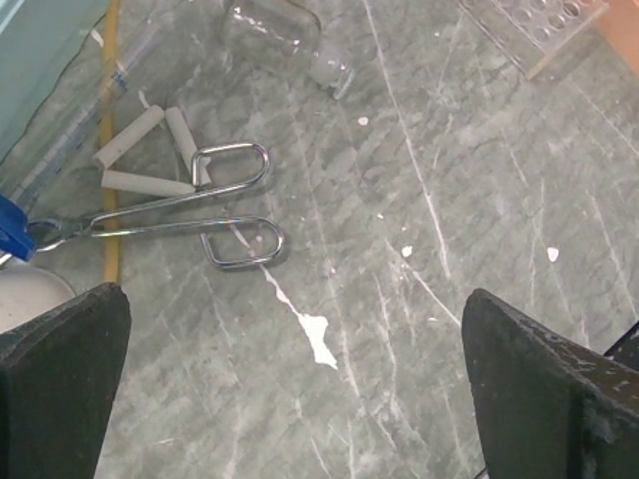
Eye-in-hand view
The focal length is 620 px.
Input: Which has the larger distance to the camera, the point at <207, 442> or the point at <541, 39>?
A: the point at <541, 39> B: the point at <207, 442>
Output: A: the point at <541, 39>
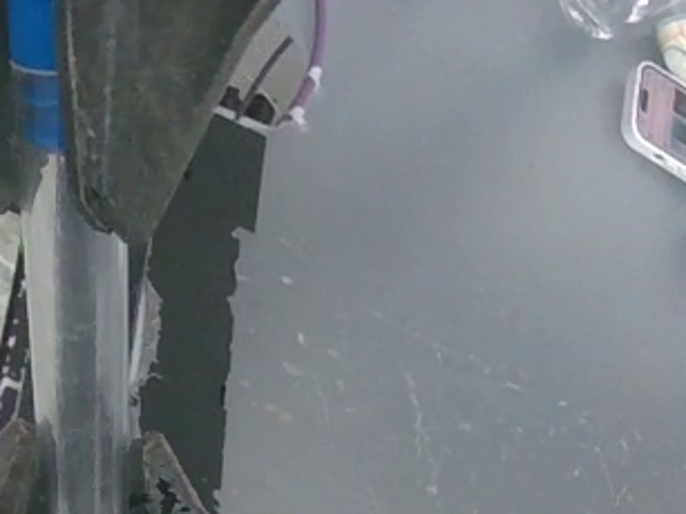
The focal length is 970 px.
Input: Which has the larger distance to the camera, the point at <52, 495> or the point at <535, 166>?
A: the point at <52, 495> B: the point at <535, 166>
Output: B: the point at <535, 166>
